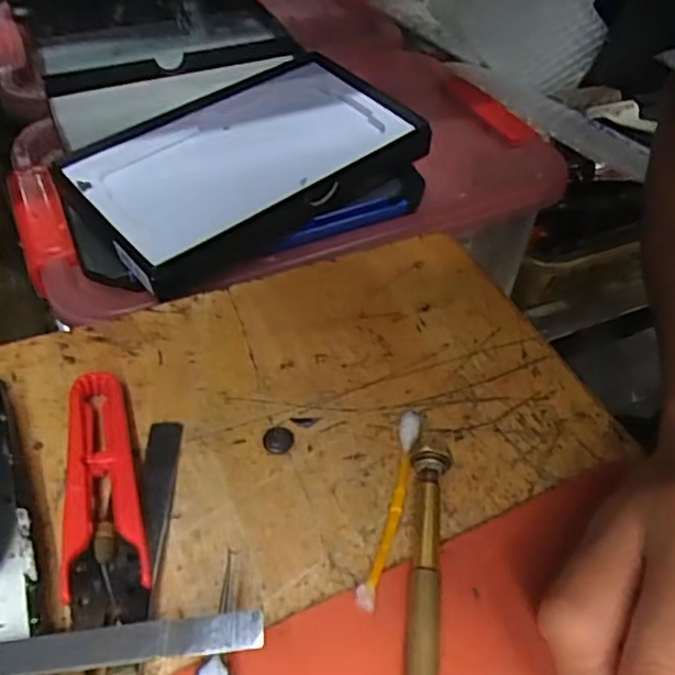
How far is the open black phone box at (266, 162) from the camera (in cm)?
32.7
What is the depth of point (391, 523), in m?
0.201
